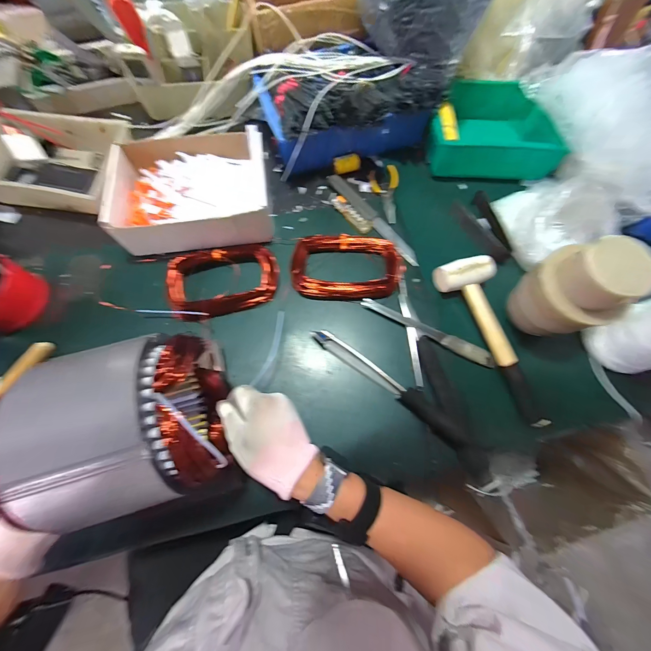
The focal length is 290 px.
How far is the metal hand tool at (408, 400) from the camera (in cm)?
41.4
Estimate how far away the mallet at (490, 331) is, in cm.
43.4
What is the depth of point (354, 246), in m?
0.466
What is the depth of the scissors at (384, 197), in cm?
54.0
